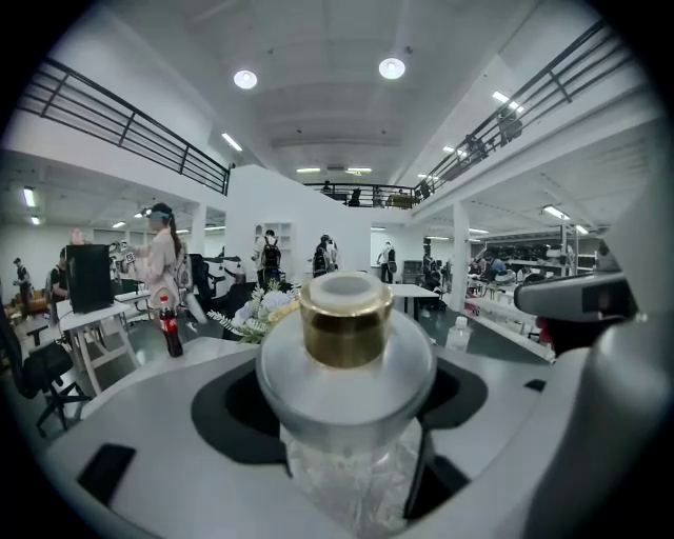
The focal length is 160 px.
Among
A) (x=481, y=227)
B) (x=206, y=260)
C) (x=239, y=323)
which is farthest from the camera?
(x=481, y=227)

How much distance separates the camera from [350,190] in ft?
17.333

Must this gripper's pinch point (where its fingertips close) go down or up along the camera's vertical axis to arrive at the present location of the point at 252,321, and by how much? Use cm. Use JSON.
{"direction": "down", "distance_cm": 6.0}

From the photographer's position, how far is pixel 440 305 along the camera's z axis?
3.281 meters

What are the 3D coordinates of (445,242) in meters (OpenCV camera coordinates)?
(4.074, -0.991, 5.434)

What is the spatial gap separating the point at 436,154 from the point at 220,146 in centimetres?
719.0

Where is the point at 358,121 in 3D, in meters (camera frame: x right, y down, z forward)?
(0.607, -4.865, 4.130)

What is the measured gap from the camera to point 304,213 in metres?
3.650

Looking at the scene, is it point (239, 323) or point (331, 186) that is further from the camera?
point (331, 186)

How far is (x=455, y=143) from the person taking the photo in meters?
3.774

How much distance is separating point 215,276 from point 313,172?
21.292 feet

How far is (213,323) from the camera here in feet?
6.628

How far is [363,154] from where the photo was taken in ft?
19.074

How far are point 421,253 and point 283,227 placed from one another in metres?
4.810

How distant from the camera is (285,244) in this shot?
3574 mm

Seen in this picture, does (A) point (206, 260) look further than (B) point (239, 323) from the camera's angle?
Yes

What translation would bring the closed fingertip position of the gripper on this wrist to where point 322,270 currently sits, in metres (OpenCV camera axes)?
(-0.347, -0.020, 2.964)

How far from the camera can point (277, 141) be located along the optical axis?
4.912 meters

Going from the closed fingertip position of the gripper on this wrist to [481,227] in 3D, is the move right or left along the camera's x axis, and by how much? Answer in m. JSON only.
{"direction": "right", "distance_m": 4.984}

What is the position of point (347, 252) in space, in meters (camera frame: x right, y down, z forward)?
(0.163, -0.388, 3.777)

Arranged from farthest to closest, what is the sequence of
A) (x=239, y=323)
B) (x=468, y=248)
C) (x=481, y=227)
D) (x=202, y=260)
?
(x=481, y=227)
(x=468, y=248)
(x=202, y=260)
(x=239, y=323)

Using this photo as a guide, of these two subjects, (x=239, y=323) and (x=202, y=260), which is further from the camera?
(x=202, y=260)

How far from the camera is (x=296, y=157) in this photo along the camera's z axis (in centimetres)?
599.0

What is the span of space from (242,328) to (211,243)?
5.748m

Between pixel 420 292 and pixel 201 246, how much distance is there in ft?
14.035

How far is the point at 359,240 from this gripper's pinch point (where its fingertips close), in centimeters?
380.7

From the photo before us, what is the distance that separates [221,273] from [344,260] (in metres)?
2.760
